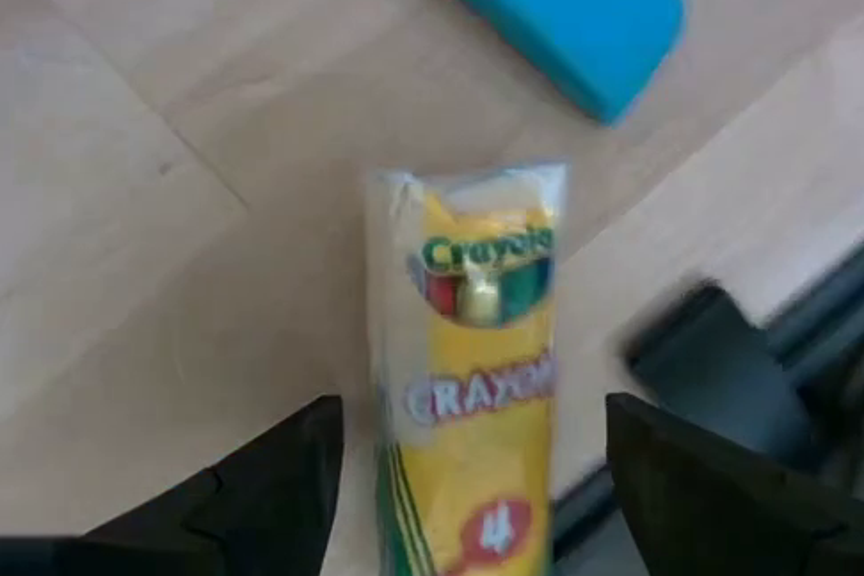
The blue block at pixel <592, 32>, when compared with the yellow Crayola packet at pixel <461, 230> in the photo, sits on the right.
Sliding the blue block at pixel <592, 32> over to the yellow Crayola packet at pixel <461, 230> would move it in the image in this vertical direction: down.
